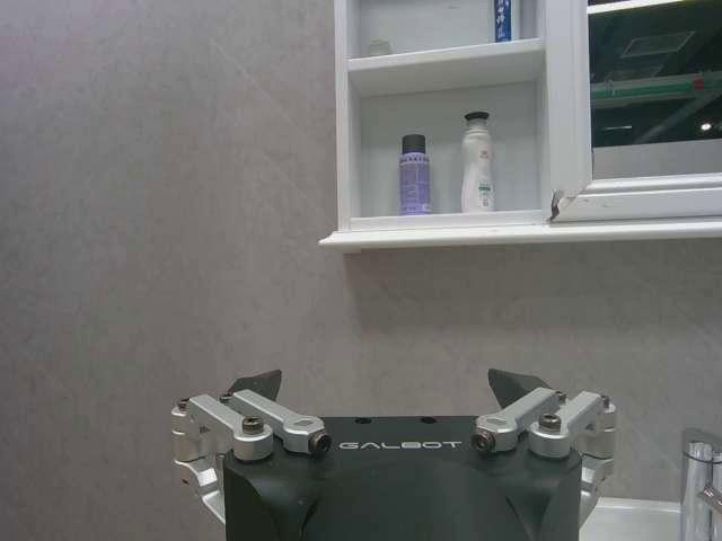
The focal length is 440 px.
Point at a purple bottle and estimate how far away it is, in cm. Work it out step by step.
Pixel: (413, 176)
Endpoints: (398, 175), (430, 174)
Apparent size = sqrt((430 - 398)^2 + (175 - 174)^2) = 32 px
Actual size ≈ 4.5 cm
Distance = focal length * actual size / apparent size = 440 * 4.5 / 32 = 61.9 cm
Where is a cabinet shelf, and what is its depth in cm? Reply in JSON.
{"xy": [451, 232], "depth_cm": 56.2}
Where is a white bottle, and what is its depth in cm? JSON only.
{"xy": [477, 166], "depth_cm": 61.0}
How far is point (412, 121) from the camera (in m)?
0.681
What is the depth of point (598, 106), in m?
0.560
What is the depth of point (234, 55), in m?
0.749
